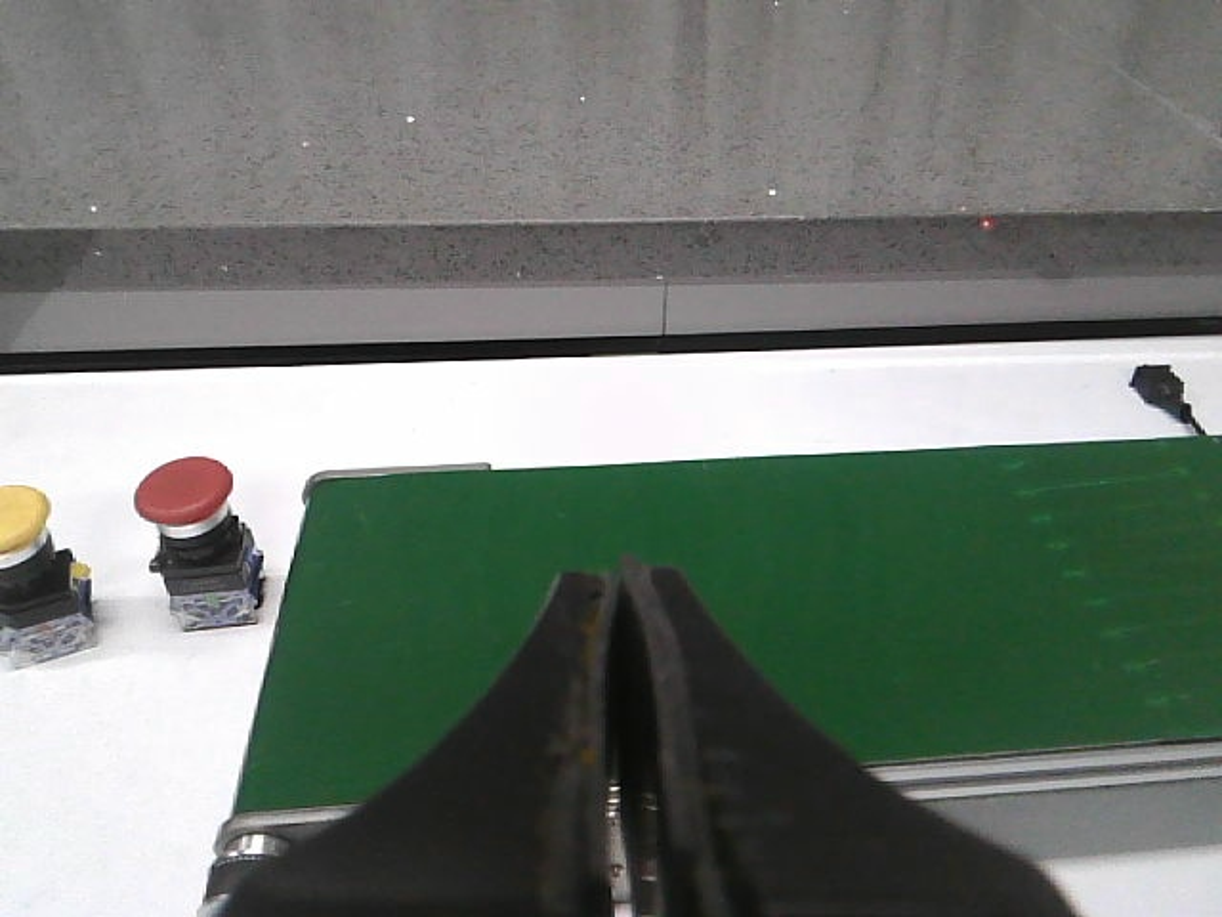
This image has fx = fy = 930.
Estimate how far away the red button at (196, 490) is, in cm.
37.6
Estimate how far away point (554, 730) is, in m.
0.08
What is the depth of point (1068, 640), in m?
0.34
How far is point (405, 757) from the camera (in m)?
0.30
